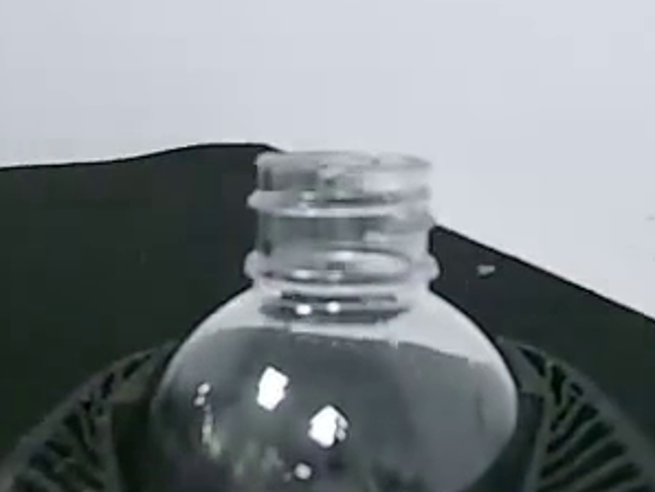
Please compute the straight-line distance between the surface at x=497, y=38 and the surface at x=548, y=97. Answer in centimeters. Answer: 3.6 cm
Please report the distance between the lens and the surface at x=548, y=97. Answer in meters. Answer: 0.438 m
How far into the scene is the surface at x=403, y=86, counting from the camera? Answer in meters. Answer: 0.485 m
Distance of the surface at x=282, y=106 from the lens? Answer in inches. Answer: 21.1 in
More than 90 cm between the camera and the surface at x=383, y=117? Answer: no
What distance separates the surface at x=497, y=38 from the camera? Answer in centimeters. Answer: 44.6 cm
